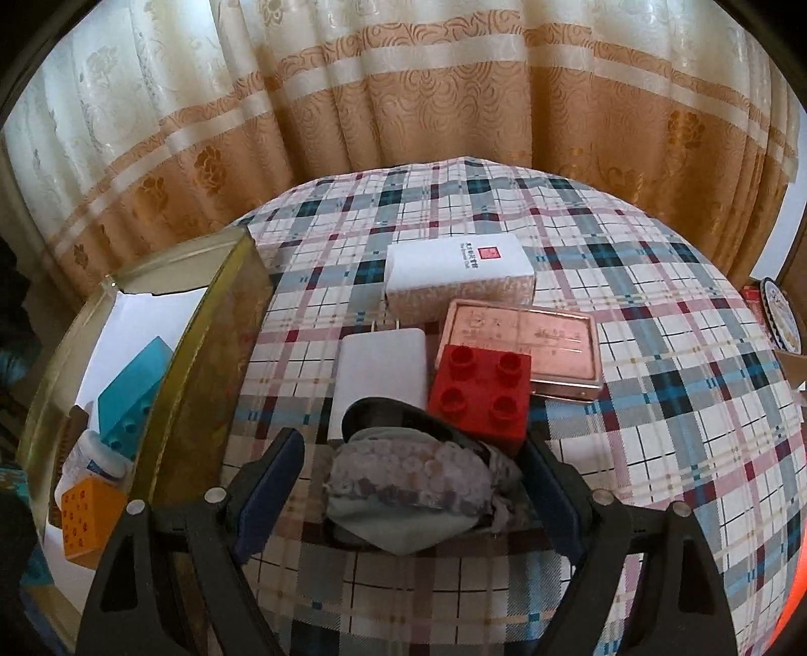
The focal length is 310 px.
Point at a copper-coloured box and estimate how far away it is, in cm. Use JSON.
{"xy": [561, 342], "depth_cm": 12.4}
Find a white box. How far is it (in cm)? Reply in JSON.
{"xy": [427, 274], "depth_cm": 15.2}
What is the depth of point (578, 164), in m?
0.31
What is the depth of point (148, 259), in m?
0.20
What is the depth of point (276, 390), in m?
0.15
